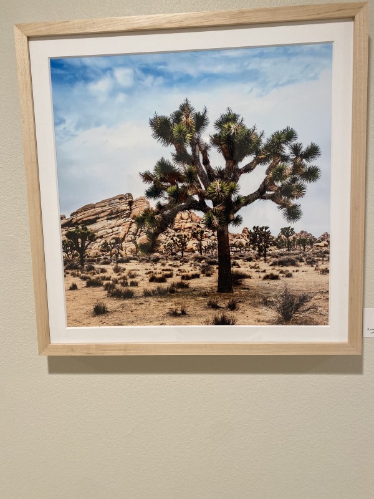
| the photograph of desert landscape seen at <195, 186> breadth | 432 mm |
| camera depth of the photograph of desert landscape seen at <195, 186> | 576 mm |
